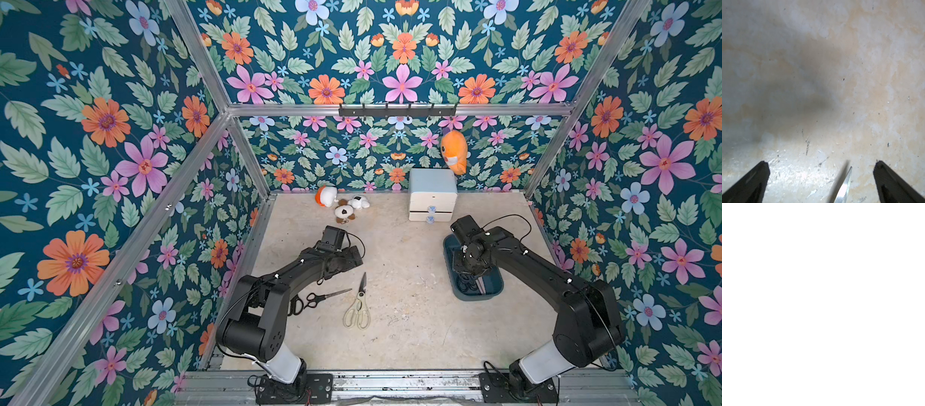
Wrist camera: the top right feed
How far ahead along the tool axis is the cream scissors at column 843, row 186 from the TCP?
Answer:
2.5 cm.
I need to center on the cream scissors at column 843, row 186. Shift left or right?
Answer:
Right.
